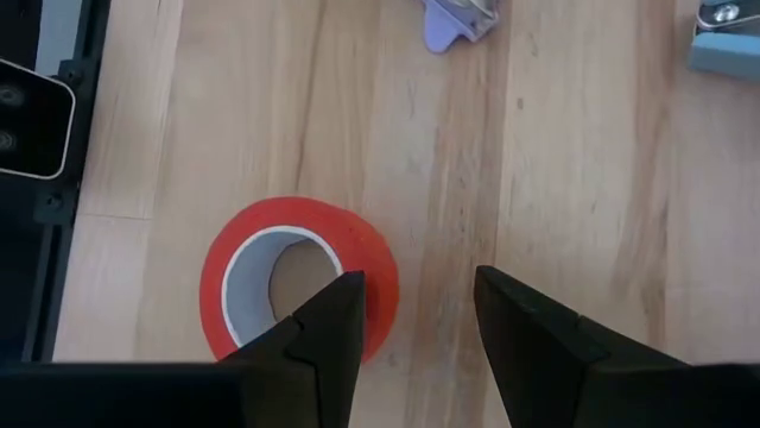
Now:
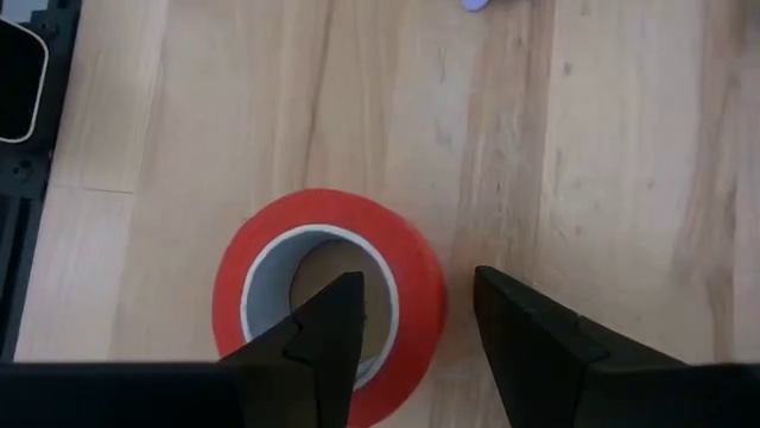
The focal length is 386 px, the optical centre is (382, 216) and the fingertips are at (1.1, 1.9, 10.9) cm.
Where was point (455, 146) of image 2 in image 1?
[424, 174]
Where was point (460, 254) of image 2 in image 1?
[428, 269]
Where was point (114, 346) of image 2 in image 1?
[135, 352]
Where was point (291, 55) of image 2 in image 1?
[282, 96]
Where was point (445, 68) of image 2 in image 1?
[415, 105]
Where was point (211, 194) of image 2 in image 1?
[216, 217]
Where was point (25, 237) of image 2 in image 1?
[58, 259]
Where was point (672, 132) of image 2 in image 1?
[612, 160]
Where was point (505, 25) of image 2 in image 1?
[466, 66]
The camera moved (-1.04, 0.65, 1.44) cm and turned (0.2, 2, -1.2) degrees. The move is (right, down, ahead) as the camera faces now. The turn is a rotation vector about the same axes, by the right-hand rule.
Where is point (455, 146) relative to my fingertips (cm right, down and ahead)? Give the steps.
In image 1: (424, 174)
Lens distortion: small
Without the rotation = (424, 174) rotated by (-0.2, -2, 1.2) degrees = (411, 176)
Shift in x = 411 - 455 = -44 px
Pixels from centre = 411 - 382 = 29 px
Depth = (focal length * move right - pixels from centre * move ahead) / shift = (386 * (-1.04) - 29 * 1.44) / (-44) = (-401.44 - 41.76) / (-44) = -443.2 / (-44) = 10.1 cm
Right of the camera = (x - centre x) * depth / focal length = (455 - 382) * 10.1 / 386 = 1.9 cm
Down from the camera = (y - centre y) * depth / focal length = (146 - 216) * 10.1 / 386 = -1.8 cm
From the fingertips = (right, down, depth) - fingertips = (1.9, -1.8, 10.1) - (1.1, 1.9, 10.9) = (0.8, -3.7, -0.8) cm
Would closing now pinch that exact spot? no
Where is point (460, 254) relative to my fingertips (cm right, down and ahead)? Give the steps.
In image 1: (428, 269)
Lens distortion: small
Without the rotation = (428, 269) rotated by (-0.2, -2, 1.2) degrees = (413, 271)
Shift in x = 413 - 460 = -47 px
Pixels from centre = 413 - 382 = 31 px
Depth = (focal length * move right - pixels from centre * move ahead) / shift = (386 * (-1.04) - 31 * 1.44) / (-47) = (-401.44 - 44.64) / (-47) = -446.08 / (-47) = 9.5 cm
Right of the camera = (x - centre x) * depth / focal length = (460 - 382) * 9.5 / 386 = 1.9 cm
Down from the camera = (y - centre y) * depth / focal length = (254 - 216) * 9.5 / 386 = 0.9 cm
From the fingertips = (right, down, depth) - fingertips = (1.9, 0.9, 9.5) - (1.1, 1.9, 10.9) = (0.8, -1.0, -1.4) cm
Would closing now pinch that exact spot? maybe
